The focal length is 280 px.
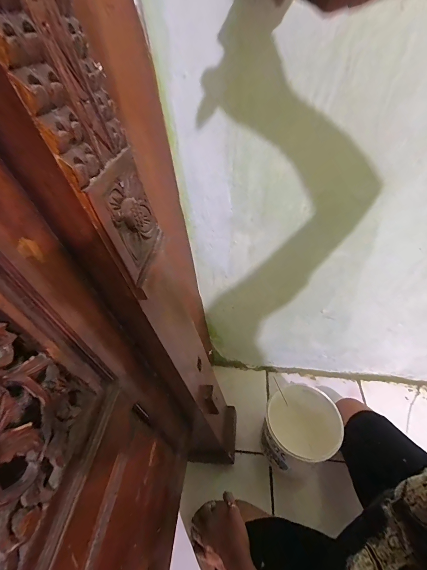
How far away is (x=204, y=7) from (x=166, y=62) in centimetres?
7.8

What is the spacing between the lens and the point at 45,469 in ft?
0.801

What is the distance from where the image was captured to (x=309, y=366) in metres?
0.940

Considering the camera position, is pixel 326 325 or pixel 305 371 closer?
pixel 326 325

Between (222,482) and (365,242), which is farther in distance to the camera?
(222,482)

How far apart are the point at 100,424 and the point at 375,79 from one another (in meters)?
0.569

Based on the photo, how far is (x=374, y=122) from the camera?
1.390 ft

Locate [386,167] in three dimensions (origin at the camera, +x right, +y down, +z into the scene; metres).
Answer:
(0.288, -0.196, 0.462)

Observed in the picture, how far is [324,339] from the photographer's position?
815mm

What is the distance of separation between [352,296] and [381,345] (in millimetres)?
252

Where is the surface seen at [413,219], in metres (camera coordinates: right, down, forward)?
(0.375, -0.124, 0.522)

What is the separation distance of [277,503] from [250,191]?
0.769 m

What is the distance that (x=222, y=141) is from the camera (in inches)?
18.24

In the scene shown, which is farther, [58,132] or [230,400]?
[230,400]

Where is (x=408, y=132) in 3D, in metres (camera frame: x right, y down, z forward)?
(0.302, -0.236, 0.430)

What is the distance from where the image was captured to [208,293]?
0.730m

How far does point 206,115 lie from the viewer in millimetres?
439

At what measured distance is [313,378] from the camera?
37.14 inches

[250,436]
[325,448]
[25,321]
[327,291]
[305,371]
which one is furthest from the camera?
[305,371]

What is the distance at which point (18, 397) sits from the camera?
0.732 feet

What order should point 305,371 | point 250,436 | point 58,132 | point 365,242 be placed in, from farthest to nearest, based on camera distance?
point 305,371, point 250,436, point 365,242, point 58,132

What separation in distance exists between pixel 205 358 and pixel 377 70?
54.3 centimetres

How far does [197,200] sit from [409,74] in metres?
0.364
